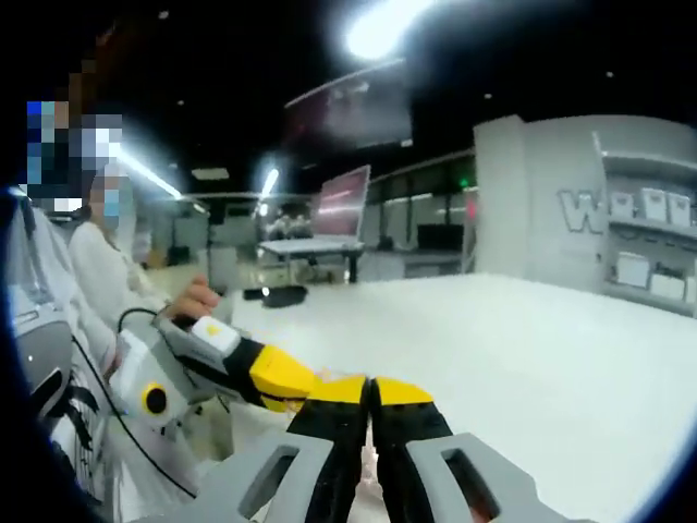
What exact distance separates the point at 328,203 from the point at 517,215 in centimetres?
265.0

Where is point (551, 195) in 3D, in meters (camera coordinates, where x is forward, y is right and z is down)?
(1.988, 2.288, -0.908)

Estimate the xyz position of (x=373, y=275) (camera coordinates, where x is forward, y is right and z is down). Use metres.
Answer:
(2.673, 0.121, 0.053)

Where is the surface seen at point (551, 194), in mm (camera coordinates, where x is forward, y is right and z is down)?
(1988, 2292, -923)

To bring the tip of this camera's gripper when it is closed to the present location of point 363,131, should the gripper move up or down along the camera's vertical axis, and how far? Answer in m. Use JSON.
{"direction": "up", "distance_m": 0.494}

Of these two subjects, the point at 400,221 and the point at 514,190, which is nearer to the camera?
the point at 514,190

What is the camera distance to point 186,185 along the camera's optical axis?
3727 mm

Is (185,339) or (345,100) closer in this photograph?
(185,339)

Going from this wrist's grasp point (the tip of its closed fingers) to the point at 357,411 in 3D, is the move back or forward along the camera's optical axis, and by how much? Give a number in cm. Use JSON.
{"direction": "back", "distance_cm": 5.0}

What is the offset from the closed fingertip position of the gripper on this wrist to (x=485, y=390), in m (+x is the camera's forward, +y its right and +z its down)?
(0.074, 0.122, 0.076)

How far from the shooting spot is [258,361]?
110 mm

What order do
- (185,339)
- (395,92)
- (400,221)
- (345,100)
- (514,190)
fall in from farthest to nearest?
(400,221) > (514,190) > (345,100) > (395,92) > (185,339)

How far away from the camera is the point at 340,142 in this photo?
68.9cm

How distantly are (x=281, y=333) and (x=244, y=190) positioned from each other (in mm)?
5018

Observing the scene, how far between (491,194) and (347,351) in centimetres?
318.4

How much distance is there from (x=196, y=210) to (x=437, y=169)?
16.012 ft

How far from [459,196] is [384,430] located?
396.3cm

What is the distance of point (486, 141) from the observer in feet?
8.548

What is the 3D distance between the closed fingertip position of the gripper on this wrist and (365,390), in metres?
0.031

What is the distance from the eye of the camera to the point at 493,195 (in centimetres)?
265.6

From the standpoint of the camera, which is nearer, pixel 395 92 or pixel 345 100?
pixel 395 92

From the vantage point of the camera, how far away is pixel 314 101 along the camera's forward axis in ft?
2.370

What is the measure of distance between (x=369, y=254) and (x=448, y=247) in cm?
118.8

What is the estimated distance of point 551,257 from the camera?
6.718 feet

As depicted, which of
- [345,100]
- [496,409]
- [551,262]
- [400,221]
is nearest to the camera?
[496,409]

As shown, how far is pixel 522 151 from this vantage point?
221.1 cm

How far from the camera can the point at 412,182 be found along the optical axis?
4.211 metres
